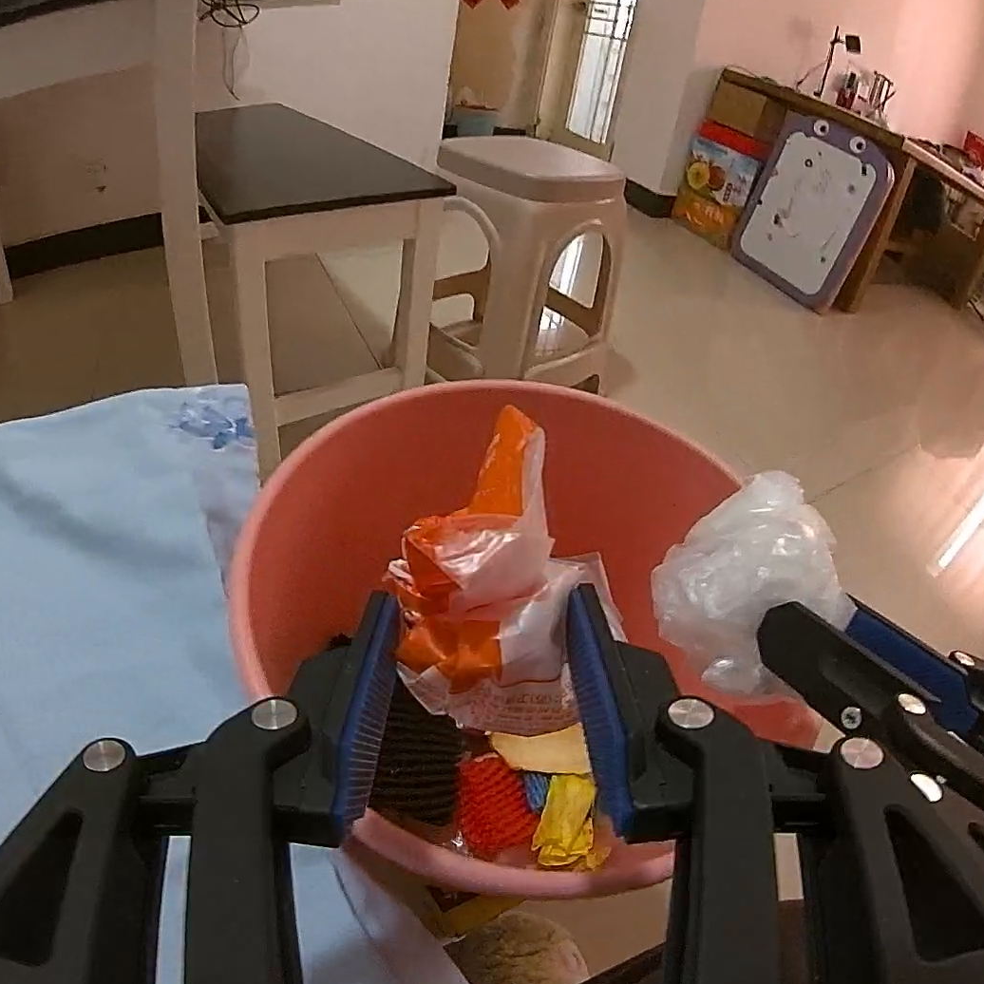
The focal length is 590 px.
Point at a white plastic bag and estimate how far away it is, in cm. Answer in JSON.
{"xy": [757, 554], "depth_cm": 13.9}
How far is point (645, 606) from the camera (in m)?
0.29
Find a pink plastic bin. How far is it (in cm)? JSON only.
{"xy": [625, 489], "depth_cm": 28.7}
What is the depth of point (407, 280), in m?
0.83
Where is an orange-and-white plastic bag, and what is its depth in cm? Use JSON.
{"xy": [482, 592], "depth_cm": 10.6}
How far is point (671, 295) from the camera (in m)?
1.73
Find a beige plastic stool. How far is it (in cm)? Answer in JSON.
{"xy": [530, 193], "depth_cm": 81.8}
